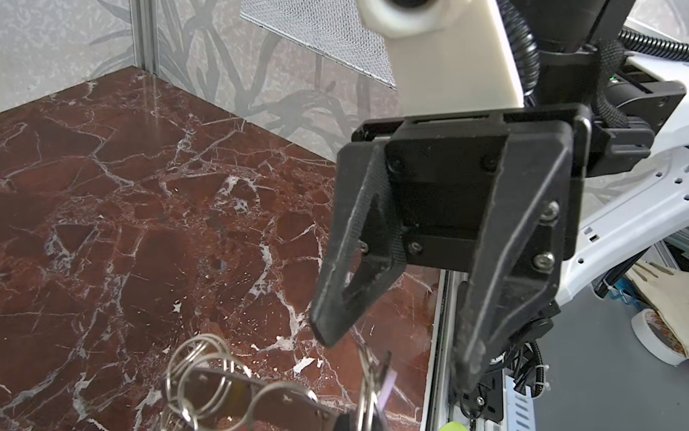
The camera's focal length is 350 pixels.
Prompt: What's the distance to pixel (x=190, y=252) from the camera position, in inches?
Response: 18.4 in.

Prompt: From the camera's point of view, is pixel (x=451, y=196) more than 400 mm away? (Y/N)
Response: N.

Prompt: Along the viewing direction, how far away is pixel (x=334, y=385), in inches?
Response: 15.6 in.

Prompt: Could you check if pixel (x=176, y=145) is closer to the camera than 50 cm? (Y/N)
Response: N.

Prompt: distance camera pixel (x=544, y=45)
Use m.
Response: 0.174 m.

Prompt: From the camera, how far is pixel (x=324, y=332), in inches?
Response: 4.7 in.

